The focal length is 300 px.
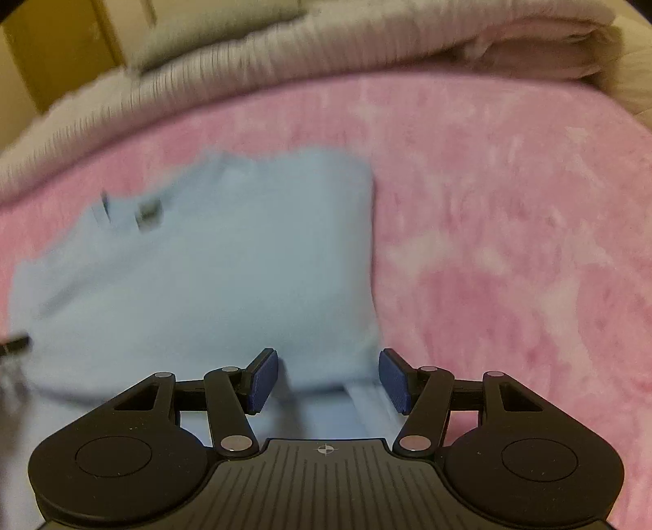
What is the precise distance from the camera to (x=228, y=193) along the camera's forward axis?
296mm

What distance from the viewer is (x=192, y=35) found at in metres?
0.43

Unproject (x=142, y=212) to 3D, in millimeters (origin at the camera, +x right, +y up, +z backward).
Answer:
(-215, 81, -324)

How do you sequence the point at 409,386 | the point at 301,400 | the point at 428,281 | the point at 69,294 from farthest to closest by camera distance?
1. the point at 69,294
2. the point at 428,281
3. the point at 301,400
4. the point at 409,386

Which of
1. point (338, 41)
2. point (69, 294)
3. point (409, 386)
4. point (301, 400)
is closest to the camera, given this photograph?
point (409, 386)

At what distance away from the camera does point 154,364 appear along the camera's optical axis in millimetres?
174

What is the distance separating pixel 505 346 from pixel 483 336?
0.059 ft

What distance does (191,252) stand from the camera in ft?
0.83

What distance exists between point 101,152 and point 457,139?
70.9 centimetres

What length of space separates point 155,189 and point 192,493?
1.318 ft

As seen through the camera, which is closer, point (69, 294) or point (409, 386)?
point (409, 386)

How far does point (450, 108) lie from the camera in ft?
1.15

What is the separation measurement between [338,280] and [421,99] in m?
0.35

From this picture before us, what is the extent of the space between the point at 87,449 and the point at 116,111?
0.67 m

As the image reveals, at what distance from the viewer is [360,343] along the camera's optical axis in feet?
0.54

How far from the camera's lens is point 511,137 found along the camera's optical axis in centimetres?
29.6

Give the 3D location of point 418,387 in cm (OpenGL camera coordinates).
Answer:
(3.5, -3.7, -9.4)

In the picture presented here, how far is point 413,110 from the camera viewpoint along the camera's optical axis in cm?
35.8

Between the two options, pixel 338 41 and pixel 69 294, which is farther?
pixel 338 41

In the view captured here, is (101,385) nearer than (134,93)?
Yes

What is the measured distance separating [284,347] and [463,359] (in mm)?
112

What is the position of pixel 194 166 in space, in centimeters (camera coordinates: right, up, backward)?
(-16.1, 14.7, -35.9)

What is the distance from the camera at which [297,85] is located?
453mm
